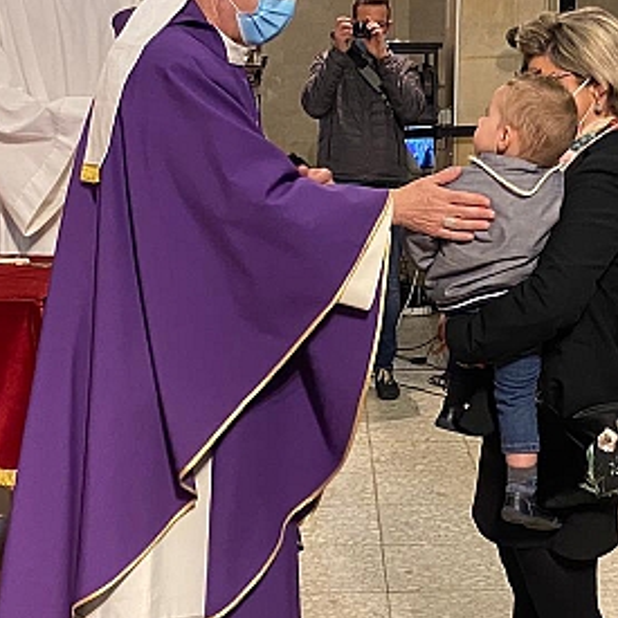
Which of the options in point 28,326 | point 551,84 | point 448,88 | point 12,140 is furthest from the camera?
point 448,88

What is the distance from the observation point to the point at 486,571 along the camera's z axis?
416cm

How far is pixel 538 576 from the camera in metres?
2.52

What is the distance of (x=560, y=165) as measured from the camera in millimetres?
2409

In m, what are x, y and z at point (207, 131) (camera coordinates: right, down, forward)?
(-0.17, -0.30, 2.30)

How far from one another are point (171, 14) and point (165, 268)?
477 mm

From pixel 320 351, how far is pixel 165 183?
0.41 m

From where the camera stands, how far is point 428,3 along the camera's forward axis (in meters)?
8.78

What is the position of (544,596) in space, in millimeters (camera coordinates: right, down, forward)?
(450, 548, 2525)

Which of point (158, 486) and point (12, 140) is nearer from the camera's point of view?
point (158, 486)

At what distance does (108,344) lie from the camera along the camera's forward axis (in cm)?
239

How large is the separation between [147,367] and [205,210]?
1.01 feet

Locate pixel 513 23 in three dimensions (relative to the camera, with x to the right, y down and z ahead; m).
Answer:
(1.08, -1.50, 6.97)

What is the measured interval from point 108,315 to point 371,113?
413 centimetres

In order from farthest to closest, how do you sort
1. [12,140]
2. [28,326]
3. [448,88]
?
1. [448,88]
2. [12,140]
3. [28,326]

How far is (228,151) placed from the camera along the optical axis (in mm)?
2292

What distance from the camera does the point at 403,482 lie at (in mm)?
5118

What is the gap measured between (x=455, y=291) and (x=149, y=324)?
21.3 inches

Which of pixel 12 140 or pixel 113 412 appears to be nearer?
pixel 113 412

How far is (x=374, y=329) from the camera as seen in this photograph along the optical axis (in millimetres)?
2380

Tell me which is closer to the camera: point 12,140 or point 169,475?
point 169,475

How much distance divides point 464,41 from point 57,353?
4892 mm

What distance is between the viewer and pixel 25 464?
2.48 m
